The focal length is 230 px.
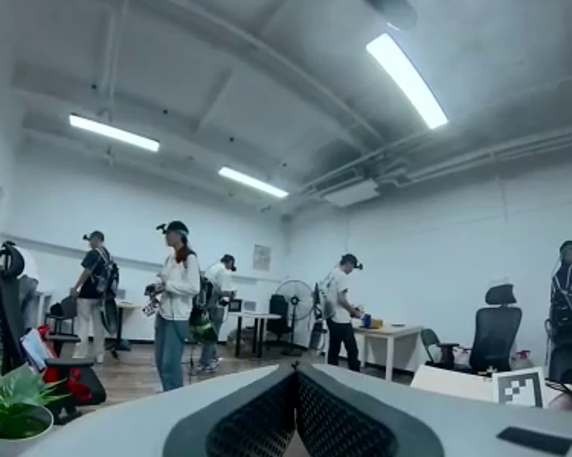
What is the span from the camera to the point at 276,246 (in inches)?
201.79

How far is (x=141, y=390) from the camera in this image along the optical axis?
1.702 meters

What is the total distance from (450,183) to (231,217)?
388.0 cm

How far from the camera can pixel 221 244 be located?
4395 mm

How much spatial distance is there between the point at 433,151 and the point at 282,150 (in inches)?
91.60

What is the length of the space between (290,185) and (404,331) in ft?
9.925

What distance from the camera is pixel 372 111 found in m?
2.903

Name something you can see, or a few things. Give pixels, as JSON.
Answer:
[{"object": "potted plant", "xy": [12, 401]}]

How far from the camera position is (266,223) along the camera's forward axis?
5058 mm

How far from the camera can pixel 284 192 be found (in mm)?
3758

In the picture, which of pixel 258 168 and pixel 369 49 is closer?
pixel 369 49

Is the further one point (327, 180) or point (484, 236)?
point (327, 180)

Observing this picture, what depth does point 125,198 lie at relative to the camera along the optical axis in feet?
11.507

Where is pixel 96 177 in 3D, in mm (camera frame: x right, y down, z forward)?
(-3178, -925, 3246)

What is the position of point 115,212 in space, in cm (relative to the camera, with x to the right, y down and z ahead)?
(-286.3, -31.8, 337.1)

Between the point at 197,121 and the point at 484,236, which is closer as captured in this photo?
the point at 484,236

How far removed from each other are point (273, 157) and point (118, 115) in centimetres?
245.6

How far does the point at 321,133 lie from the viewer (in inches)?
129.71
